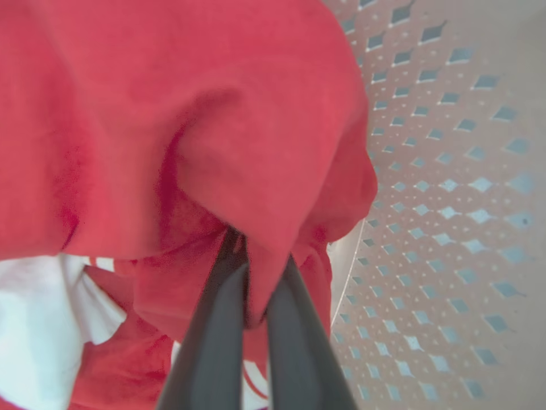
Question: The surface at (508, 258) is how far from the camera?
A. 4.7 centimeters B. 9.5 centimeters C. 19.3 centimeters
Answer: B

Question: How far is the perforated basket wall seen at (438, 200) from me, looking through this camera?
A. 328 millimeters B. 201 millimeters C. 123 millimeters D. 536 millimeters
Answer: C

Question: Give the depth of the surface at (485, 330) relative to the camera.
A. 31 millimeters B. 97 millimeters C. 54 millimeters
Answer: B

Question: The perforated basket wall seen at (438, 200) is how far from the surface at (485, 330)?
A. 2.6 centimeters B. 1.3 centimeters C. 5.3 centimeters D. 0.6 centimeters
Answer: C

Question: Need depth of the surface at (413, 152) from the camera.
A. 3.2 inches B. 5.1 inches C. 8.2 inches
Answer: B

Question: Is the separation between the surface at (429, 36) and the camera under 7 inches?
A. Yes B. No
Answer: A

